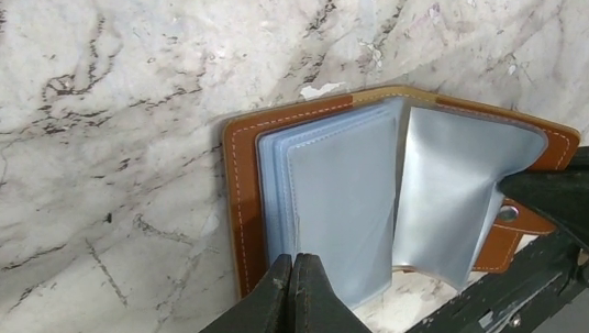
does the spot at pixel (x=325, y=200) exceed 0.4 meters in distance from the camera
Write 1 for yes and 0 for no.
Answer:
0
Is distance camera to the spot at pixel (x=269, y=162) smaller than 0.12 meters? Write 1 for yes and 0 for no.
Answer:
0
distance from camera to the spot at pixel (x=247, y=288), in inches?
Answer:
7.6 inches
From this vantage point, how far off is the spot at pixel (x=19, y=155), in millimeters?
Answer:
134 millimeters
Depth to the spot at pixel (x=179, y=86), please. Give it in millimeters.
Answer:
153 millimeters
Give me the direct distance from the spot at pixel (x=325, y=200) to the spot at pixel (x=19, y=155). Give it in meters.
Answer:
0.104 meters
